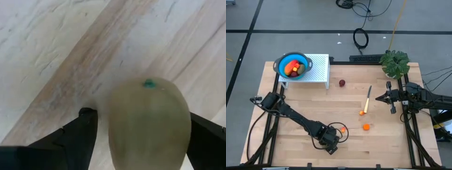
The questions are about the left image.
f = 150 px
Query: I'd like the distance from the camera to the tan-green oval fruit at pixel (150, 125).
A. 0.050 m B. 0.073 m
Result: B
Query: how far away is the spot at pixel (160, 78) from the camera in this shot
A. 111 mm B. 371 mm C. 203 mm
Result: A
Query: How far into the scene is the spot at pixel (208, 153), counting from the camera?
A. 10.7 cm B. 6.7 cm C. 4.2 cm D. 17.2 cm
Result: B
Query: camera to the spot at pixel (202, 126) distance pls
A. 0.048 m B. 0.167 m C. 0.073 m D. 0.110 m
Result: C
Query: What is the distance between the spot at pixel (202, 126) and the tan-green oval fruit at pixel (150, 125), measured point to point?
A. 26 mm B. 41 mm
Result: A
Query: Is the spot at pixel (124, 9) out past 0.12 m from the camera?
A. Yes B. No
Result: B
